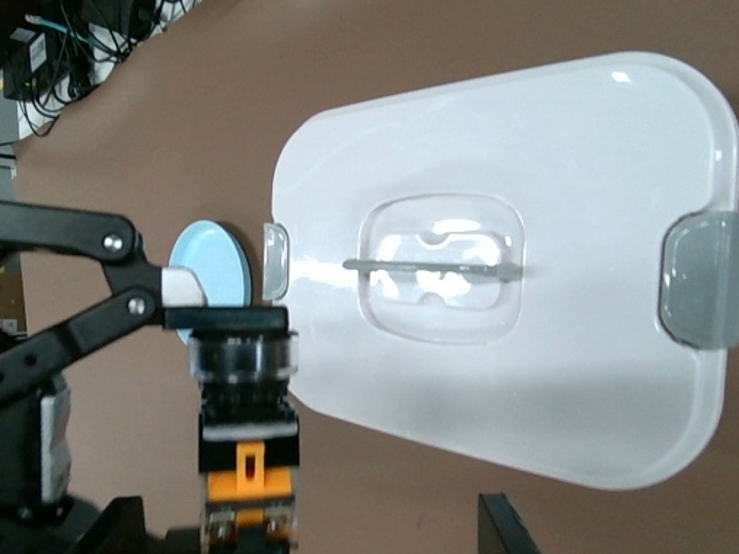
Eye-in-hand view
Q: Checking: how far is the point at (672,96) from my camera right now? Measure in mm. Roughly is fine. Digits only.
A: 284
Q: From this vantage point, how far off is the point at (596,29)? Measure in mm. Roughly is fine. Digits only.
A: 452
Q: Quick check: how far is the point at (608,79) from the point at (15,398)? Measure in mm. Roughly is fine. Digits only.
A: 303
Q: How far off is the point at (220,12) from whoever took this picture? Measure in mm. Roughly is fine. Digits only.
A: 750
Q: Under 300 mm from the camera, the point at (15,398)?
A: yep
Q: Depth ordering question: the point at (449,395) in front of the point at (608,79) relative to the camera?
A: nope
